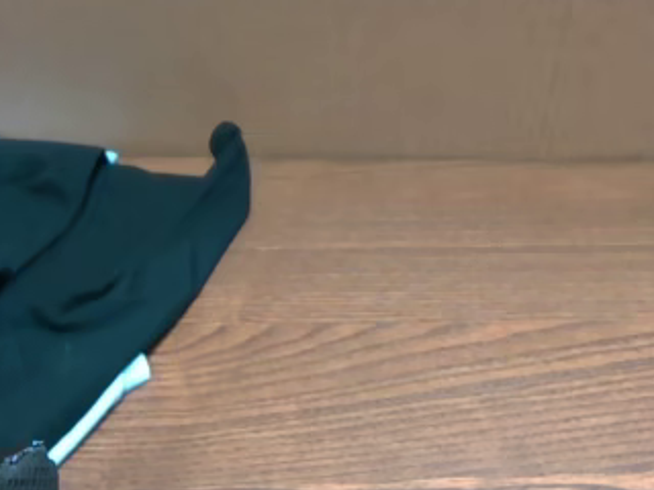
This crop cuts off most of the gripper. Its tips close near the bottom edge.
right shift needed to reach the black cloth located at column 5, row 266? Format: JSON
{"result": false}
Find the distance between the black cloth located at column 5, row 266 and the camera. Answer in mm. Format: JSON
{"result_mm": 397}
